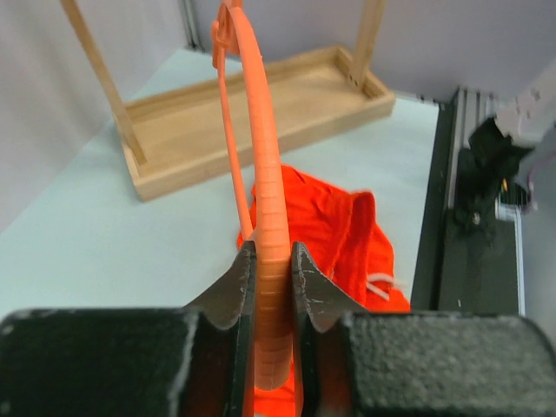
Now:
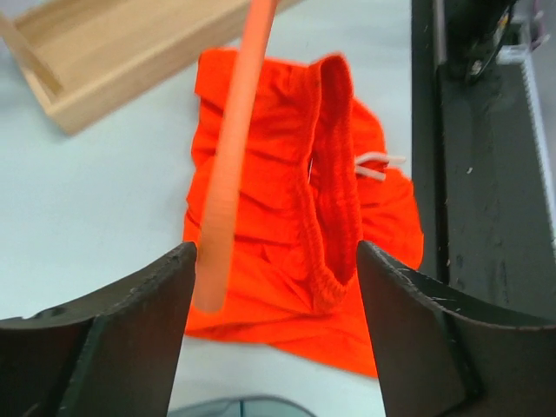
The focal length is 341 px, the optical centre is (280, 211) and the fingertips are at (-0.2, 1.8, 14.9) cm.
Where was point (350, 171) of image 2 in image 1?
[362, 286]
